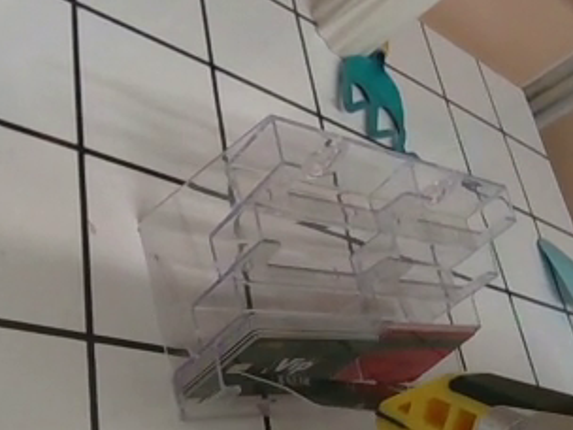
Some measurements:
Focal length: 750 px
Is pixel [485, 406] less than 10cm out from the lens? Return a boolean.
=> false
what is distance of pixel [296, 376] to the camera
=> 34.7cm
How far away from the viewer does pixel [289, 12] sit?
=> 58.6cm
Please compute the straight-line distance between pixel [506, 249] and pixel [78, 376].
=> 45.6cm
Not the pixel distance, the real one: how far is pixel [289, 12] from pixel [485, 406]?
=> 40.7cm
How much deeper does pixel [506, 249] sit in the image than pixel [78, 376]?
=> 36.2cm
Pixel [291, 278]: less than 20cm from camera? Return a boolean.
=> false
